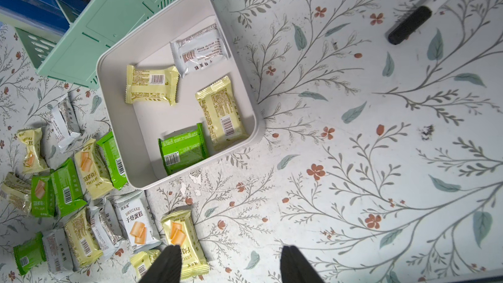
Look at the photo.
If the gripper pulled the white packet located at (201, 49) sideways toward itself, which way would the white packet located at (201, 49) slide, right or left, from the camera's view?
right

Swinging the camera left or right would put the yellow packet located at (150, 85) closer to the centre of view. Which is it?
left

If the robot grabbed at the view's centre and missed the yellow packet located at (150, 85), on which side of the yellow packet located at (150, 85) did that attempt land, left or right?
right

